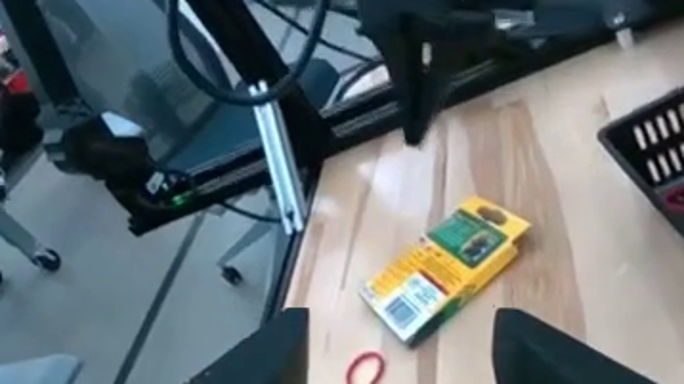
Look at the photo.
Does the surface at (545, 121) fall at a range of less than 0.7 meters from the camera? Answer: Yes
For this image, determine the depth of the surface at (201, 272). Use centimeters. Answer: 250.4
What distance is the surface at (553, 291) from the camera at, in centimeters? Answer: 37.3
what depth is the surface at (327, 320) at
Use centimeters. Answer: 46.7
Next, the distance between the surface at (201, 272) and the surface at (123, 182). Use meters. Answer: 1.815
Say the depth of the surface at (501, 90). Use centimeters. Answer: 58.0
